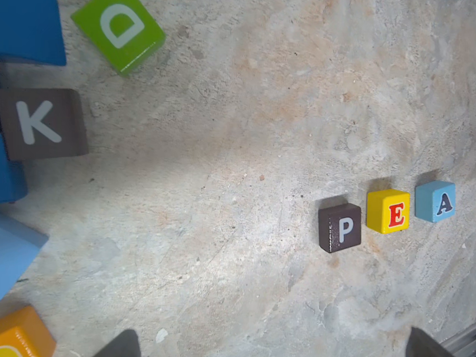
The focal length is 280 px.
Shift the hand to face the green block seen at column 114, row 19: how much over and up or down? Round it. Spell it out.
Answer: left: eight centimetres, up: nine centimetres
How far is the blue block seen at column 3, row 17 displaced sideways from the gripper fingers? Round it. Spell it out.
Answer: left: eleven centimetres
How far does the hand need to go straight ahead to be even with the blue block seen at column 3, row 17? Round it. Spell it out.
Answer: seven centimetres
What is the forward (approach-axis) distance from the jaw tips to the green block seen at column 114, row 19? Round it. Spell it out.
Answer: nine centimetres
